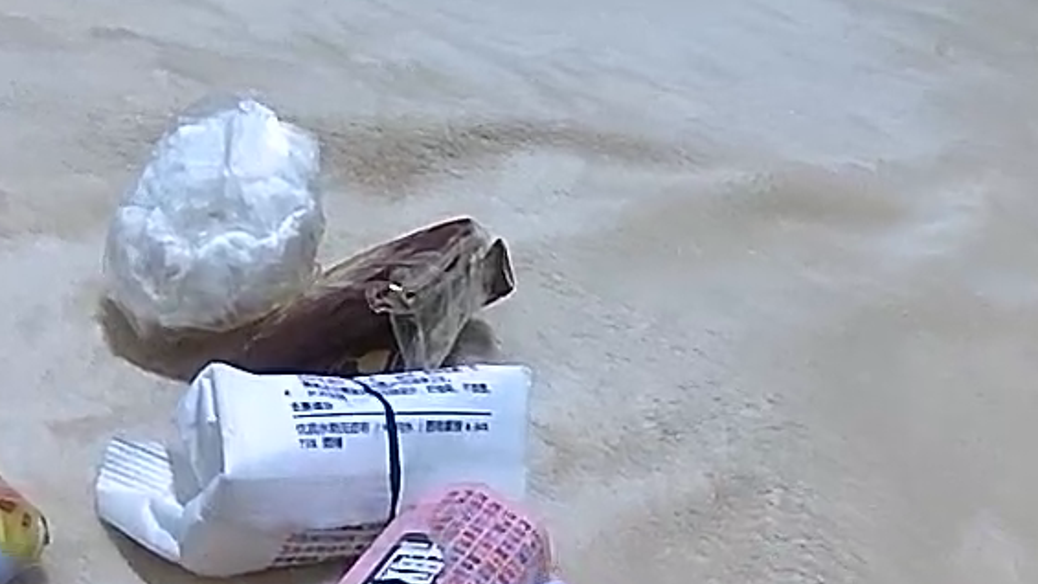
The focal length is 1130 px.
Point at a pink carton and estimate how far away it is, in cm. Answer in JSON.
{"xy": [454, 555], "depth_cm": 18.6}
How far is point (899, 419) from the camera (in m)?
0.278
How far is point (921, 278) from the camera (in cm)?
33.4
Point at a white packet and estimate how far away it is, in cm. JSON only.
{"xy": [280, 472], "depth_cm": 19.5}
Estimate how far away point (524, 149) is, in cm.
34.3
